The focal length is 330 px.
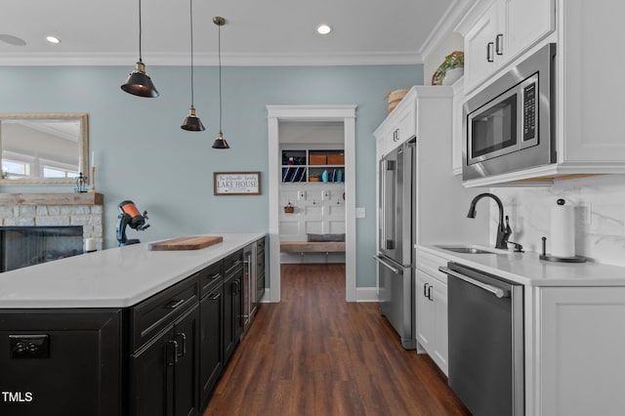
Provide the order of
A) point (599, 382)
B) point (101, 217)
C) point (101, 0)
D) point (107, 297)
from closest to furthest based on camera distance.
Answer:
point (107, 297) < point (599, 382) < point (101, 0) < point (101, 217)

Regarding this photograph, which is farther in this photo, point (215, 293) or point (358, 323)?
point (358, 323)

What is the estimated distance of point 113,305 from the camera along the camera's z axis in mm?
1003

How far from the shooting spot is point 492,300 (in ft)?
4.69

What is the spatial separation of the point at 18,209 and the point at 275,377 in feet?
12.4

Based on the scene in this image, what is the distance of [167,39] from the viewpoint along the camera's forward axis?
3533 millimetres

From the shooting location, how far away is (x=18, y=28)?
3.31 meters

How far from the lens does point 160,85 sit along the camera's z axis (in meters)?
3.95

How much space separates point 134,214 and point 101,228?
3.06ft

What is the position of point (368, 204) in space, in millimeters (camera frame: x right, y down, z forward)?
(676, -41, 3934)

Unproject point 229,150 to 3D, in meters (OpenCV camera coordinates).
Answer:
(-1.01, -0.69, 3.96)

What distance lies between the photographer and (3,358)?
97cm

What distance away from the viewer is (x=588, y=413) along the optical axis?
123 cm

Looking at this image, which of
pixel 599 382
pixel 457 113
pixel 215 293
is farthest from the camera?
pixel 457 113

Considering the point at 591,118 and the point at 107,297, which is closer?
the point at 107,297

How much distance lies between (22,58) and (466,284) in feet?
17.1

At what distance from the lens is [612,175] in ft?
4.91

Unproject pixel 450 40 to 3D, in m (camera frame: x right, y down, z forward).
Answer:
(1.35, -1.64, 3.20)

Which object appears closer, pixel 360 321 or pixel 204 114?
pixel 360 321

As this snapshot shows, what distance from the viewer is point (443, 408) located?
1831 millimetres

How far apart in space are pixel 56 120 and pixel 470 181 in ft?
14.9

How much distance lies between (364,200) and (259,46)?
2140 mm

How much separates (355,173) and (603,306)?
9.41 feet
